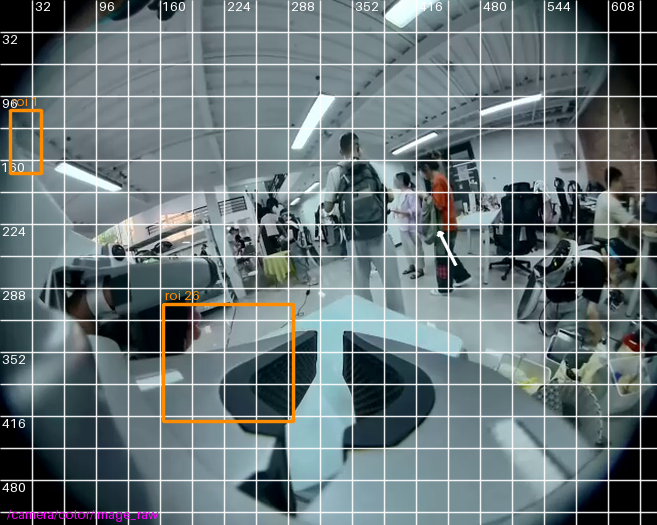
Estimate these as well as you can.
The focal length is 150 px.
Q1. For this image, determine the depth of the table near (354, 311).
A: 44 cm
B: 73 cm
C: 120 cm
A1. B

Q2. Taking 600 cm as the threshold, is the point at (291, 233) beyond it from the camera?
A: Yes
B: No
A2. B

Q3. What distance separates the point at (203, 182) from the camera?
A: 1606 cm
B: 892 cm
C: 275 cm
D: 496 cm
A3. C

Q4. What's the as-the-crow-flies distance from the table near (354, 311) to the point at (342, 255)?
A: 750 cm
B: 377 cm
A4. B

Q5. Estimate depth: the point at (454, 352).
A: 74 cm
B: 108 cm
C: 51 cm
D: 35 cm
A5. D

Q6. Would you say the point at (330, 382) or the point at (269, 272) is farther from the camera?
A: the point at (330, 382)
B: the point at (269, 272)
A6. B

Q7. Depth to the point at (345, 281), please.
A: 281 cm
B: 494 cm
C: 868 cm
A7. A

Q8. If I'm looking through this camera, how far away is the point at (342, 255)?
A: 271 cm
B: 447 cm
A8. B

